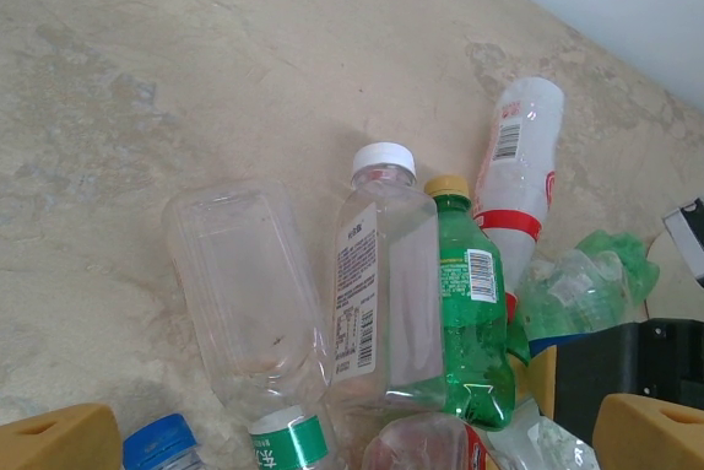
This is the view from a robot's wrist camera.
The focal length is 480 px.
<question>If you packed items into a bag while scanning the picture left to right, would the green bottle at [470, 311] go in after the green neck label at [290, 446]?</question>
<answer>Yes</answer>
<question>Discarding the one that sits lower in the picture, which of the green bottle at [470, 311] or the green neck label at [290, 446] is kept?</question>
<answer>The green bottle</answer>
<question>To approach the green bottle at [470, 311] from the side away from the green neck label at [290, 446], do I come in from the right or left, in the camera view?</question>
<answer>Right</answer>
